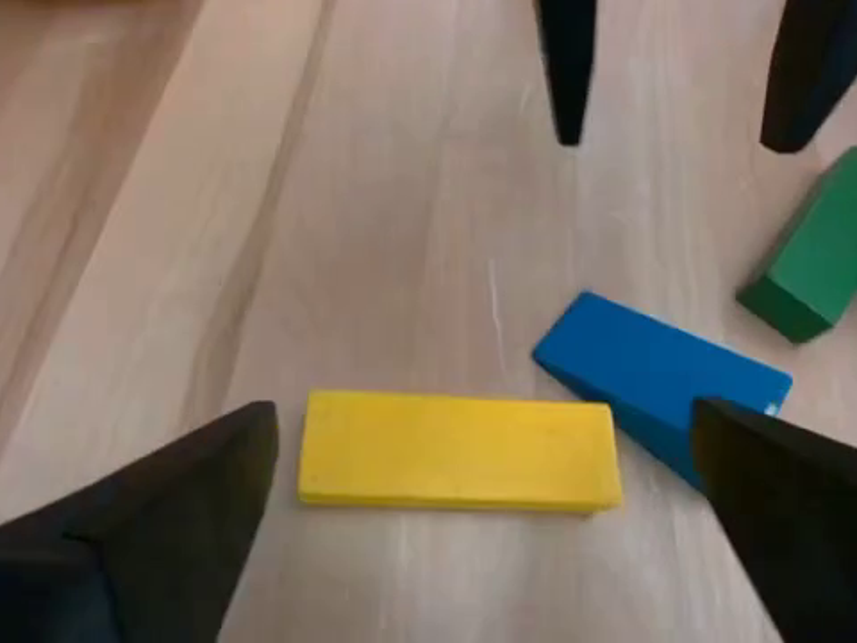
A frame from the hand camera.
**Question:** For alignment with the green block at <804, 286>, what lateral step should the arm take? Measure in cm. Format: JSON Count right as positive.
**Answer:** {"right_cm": 10.1}

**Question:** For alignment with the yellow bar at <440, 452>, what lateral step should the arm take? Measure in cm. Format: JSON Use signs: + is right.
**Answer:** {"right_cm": -0.7}

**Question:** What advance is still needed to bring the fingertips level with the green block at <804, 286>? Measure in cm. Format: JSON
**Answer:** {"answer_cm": 6.6}

